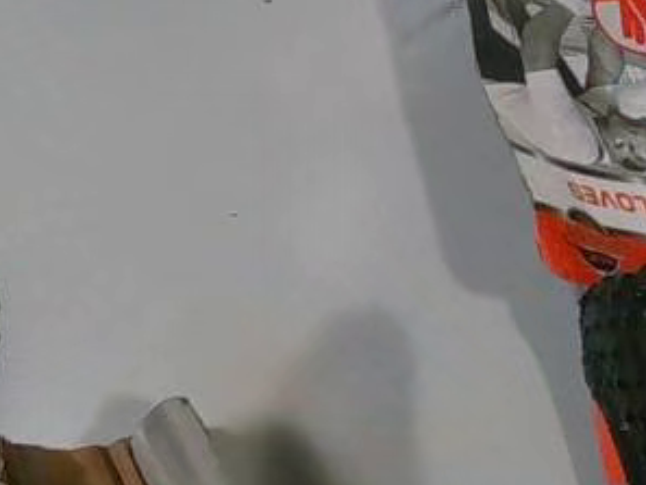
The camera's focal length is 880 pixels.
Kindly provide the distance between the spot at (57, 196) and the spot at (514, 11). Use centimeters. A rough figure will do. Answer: 10 cm
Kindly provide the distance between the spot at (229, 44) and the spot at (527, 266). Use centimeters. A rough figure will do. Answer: 7 cm
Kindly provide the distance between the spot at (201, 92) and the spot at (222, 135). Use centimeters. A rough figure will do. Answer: 1 cm
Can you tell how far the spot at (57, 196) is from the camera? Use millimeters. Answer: 160 mm
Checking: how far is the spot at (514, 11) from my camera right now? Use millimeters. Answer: 177 mm
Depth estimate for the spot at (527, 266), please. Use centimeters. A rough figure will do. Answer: 15 cm
